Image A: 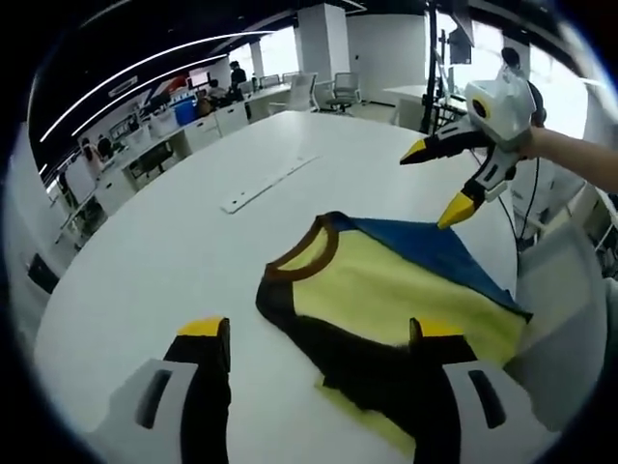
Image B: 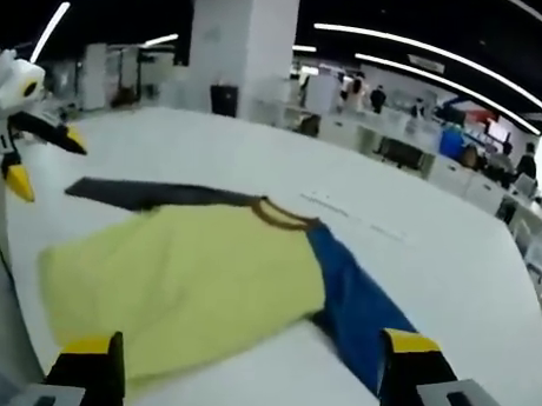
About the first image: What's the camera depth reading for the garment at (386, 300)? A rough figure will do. The photo places the garment at (386, 300) at a depth of 25 centimeters.
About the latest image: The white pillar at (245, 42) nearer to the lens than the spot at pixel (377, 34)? Yes
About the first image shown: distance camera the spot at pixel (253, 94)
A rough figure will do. The spot at pixel (253, 94) lies at roughly 247 centimeters from the camera.
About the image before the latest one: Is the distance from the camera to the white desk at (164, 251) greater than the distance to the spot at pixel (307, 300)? Yes
